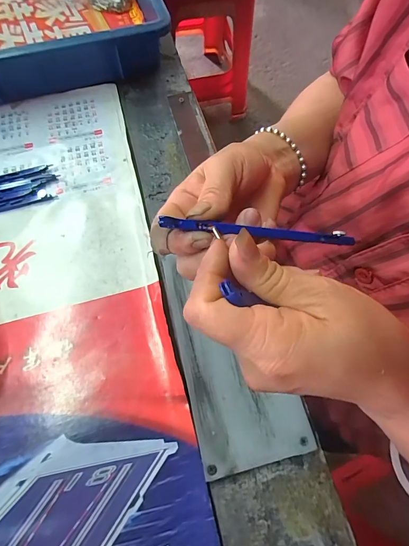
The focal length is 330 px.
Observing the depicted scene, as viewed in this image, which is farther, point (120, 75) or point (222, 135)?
point (222, 135)

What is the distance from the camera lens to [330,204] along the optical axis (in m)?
0.25

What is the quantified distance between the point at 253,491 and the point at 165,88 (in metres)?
0.44

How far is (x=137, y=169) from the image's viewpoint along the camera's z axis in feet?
1.20

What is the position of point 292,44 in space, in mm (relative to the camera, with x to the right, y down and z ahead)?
(415, -1089, 1395)

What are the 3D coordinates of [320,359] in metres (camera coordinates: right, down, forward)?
(0.049, 0.034, 0.146)

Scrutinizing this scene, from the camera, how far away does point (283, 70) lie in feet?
4.28

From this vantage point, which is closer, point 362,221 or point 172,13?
point 362,221

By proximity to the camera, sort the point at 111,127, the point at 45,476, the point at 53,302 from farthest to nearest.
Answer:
the point at 111,127
the point at 53,302
the point at 45,476

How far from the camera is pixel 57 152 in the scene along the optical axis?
0.37 meters

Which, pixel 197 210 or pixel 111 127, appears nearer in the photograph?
pixel 197 210

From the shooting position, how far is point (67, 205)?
0.35 metres

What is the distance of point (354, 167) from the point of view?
0.23m

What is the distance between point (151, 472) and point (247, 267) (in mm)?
217

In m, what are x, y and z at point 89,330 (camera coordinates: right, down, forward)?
(-0.107, 0.049, 0.321)

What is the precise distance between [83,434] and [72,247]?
0.17m

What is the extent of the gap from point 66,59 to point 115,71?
2.30 inches

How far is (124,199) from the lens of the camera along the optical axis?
0.35 metres

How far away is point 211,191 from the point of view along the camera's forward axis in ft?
0.66

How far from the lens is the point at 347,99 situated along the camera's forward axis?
0.867ft

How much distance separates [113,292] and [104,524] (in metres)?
0.18

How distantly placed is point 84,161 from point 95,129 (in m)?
0.05

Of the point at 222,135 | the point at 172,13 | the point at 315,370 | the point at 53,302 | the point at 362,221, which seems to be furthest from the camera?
the point at 222,135
